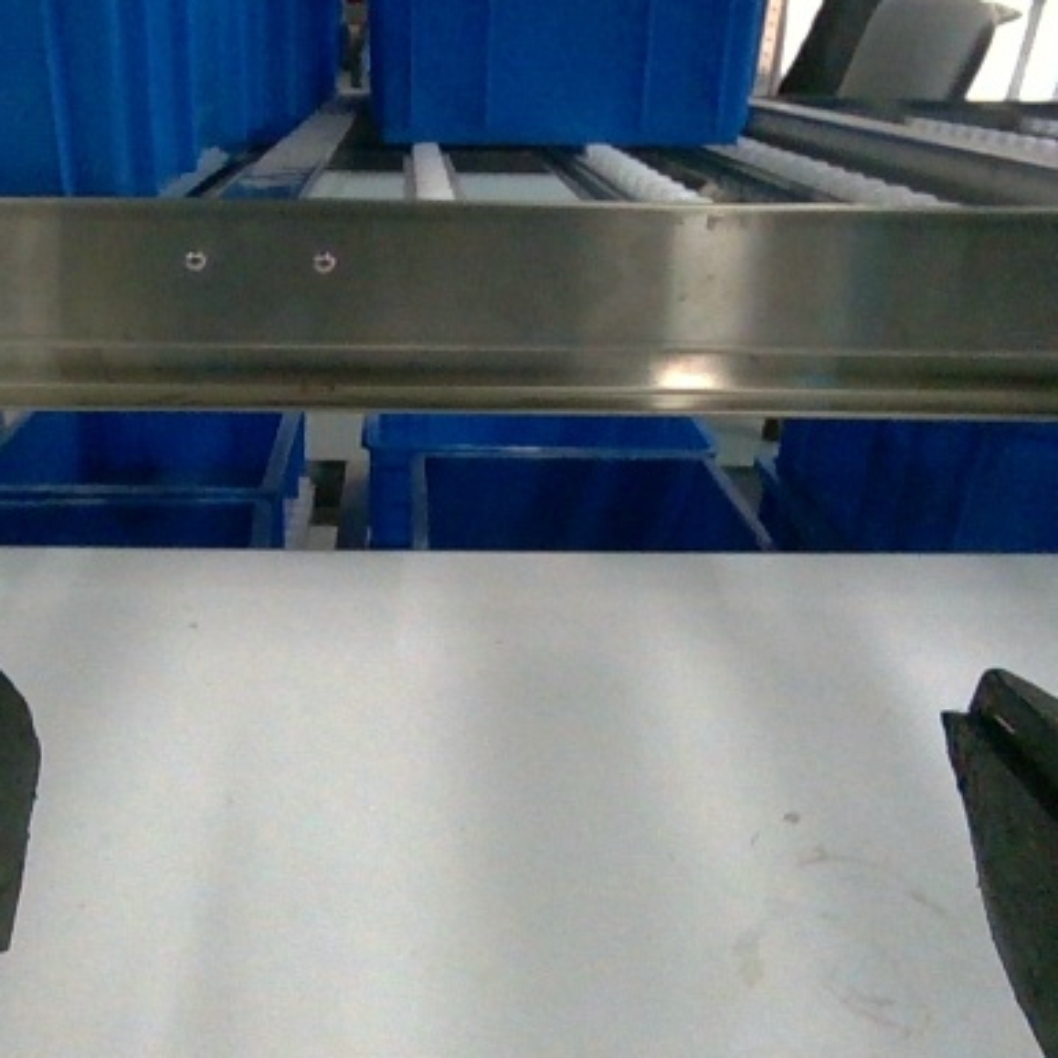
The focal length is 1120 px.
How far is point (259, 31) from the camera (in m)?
0.822
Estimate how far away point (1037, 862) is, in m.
0.086
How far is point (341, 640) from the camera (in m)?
0.531
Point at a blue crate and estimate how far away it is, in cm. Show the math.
Location: (601, 37)
Opposite edges: (371, 37), (760, 37)
Apparent span = 760 - 371 = 389 px
True span ≈ 32.0 cm
Distance from the camera = focal length × true span / apparent span = 1120 × 32.0 / 389 = 92.1 cm
